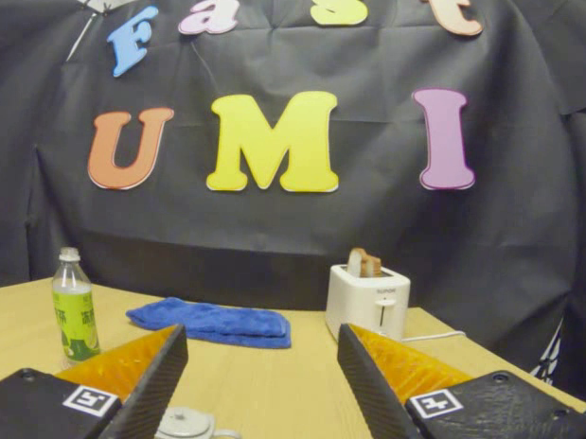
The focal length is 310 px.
<question>Is the camera more than 90cm away from the point at (379, 324)? Reply YES or NO.</question>
<answer>NO</answer>
<question>If you measured from the camera, would the point at (197, 177) or the point at (300, 339) be closer?</question>
<answer>The point at (300, 339)</answer>
<question>What's the depth of the point at (336, 115) in this frame (centimeters)? A rough figure will do.</question>
<answer>76cm</answer>
<question>At what distance from the camera does the point at (113, 284) appear (centimeters)? A rough figure will do.</question>
<answer>82cm</answer>
<question>Please tell me the depth of the point at (155, 168) as seen from the camera. (in centimeters) A rough figure will do.</question>
<answer>82cm</answer>
